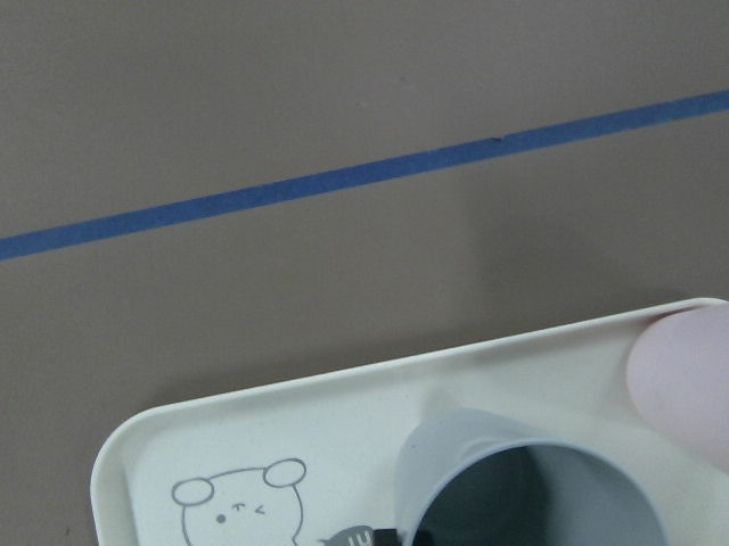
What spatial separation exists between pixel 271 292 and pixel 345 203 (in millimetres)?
54

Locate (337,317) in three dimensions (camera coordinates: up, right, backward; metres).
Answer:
(-0.019, -0.013, -0.244)

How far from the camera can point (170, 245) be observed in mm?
244

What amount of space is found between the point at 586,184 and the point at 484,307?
77 millimetres

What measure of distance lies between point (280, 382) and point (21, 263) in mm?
131

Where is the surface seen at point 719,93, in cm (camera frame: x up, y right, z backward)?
(8.9, 17.3, -25.8)

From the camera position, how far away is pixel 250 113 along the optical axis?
0.25m

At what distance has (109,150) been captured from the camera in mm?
246

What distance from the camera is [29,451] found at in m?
0.24

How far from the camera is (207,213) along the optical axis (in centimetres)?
24.5

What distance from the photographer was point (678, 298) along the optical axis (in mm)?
250

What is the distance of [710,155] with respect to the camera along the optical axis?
0.26 m

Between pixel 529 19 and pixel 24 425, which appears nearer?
pixel 24 425

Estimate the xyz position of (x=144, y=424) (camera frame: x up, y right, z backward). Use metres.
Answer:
(-0.065, -0.096, -0.230)

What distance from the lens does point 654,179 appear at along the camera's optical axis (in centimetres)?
25.4

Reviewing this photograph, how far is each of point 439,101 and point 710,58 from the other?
0.14 meters

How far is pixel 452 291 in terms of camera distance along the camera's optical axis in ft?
0.81

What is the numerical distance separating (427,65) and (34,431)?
247 millimetres

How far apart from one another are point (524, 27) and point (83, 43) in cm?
21.0
